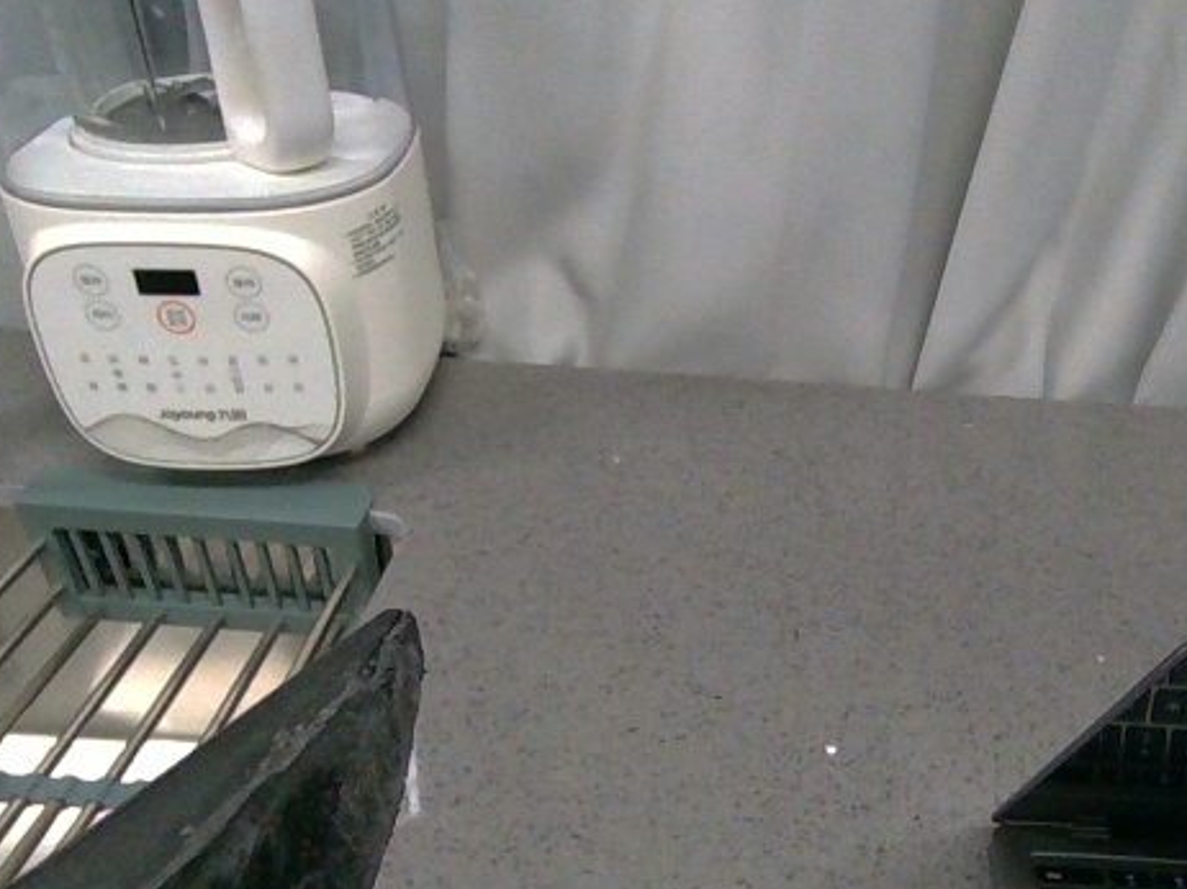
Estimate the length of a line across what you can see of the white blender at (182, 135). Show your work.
Real size ≈ 21.0 cm
Edges: (7, 165), (402, 98)
Size in pixels = √((402 − 7)² + (165 − 98)²) = 401 px
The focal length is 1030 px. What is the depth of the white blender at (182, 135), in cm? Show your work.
Distance = focal length × real size ÷ size in pixels = 1030 × 21.0 ÷ 401 = 53.9 cm
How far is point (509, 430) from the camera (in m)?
0.644
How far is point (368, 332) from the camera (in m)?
0.554
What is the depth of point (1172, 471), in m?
0.650
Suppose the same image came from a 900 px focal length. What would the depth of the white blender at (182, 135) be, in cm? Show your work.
Distance = focal length × real size ÷ size in pixels = 900 × 21.0 ÷ 401 = 47.1 cm
